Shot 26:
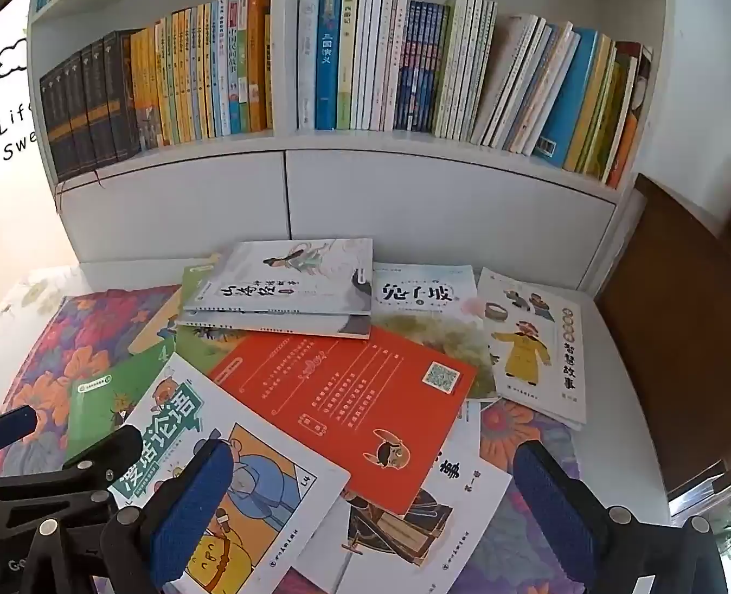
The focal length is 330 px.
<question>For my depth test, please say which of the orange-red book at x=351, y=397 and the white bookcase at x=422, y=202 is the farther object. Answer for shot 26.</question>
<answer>white bookcase</answer>
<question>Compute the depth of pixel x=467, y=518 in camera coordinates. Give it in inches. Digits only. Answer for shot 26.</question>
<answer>9</answer>
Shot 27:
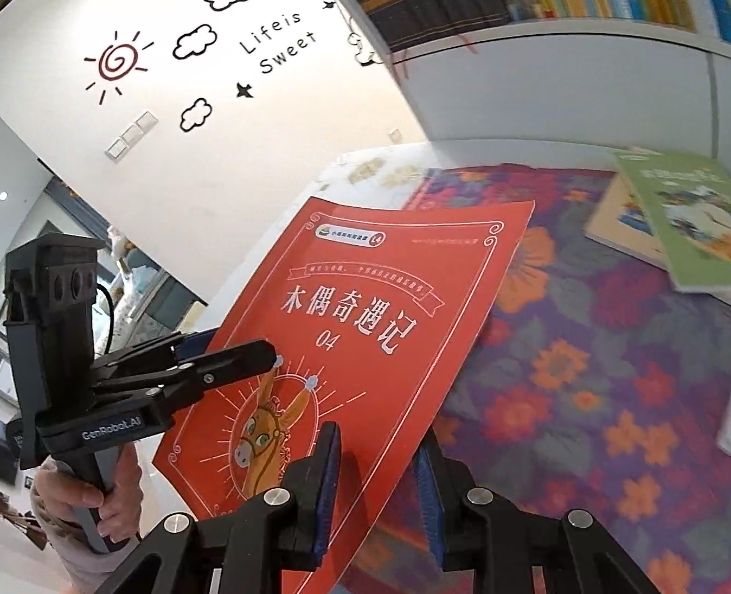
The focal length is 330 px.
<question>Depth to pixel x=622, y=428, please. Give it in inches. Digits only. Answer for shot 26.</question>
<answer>12</answer>
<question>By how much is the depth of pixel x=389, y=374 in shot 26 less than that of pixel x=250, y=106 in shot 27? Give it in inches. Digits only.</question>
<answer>42</answer>
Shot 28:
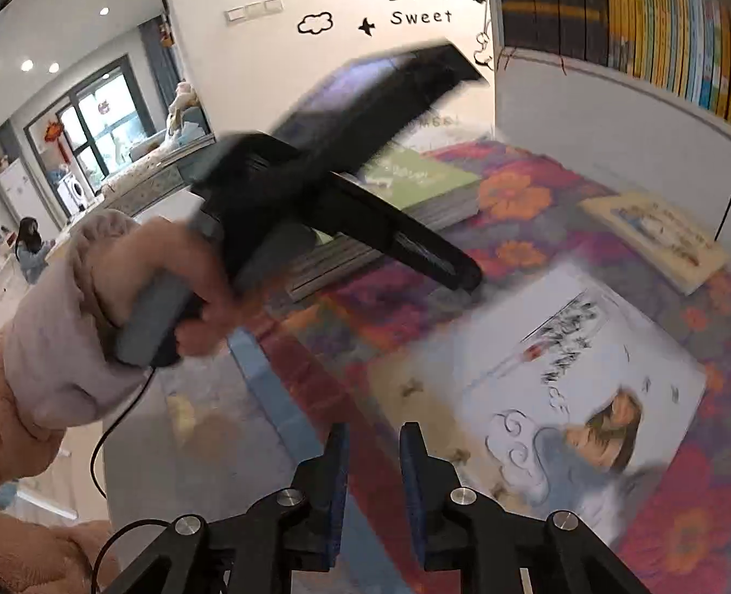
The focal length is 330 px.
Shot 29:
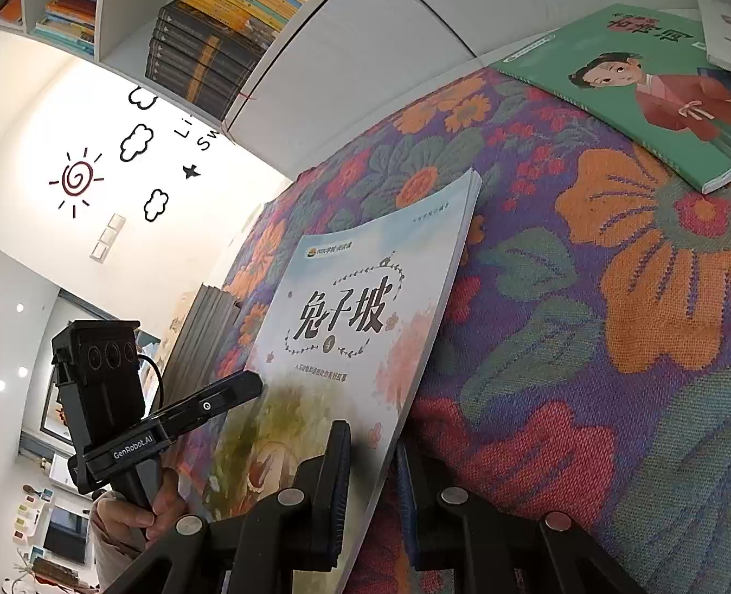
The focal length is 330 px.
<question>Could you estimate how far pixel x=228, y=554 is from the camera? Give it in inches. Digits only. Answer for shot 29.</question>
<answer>2</answer>
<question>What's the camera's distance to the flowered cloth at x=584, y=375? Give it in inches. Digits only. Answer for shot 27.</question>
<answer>8</answer>
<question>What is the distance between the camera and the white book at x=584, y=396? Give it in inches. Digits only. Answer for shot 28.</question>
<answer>7</answer>
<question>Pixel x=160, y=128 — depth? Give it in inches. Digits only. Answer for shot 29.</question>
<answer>57</answer>
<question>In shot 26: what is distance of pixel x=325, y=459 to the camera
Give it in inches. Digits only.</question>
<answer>10</answer>
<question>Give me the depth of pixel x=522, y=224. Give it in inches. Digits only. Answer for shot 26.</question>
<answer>18</answer>
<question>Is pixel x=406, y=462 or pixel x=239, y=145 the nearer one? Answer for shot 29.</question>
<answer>pixel x=406, y=462</answer>
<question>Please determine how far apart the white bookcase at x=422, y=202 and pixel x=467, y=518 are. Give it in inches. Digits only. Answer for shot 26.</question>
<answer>15</answer>
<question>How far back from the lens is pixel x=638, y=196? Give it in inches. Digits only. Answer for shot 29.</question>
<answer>4</answer>
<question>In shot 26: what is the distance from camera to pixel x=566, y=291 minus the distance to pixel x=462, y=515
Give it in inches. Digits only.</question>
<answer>10</answer>
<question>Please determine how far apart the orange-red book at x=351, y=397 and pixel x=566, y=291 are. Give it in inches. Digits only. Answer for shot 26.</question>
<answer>16</answer>
